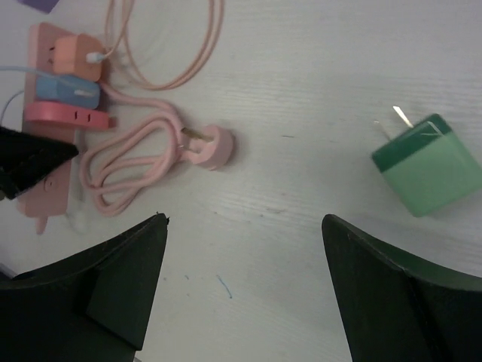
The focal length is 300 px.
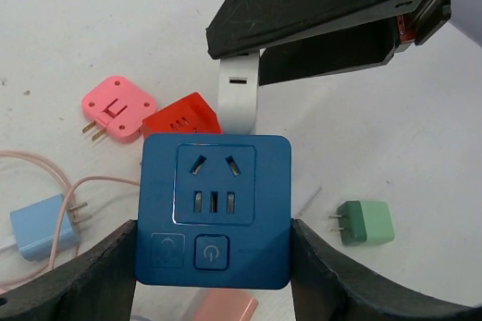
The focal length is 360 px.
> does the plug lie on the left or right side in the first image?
Right
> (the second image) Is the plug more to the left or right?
Left
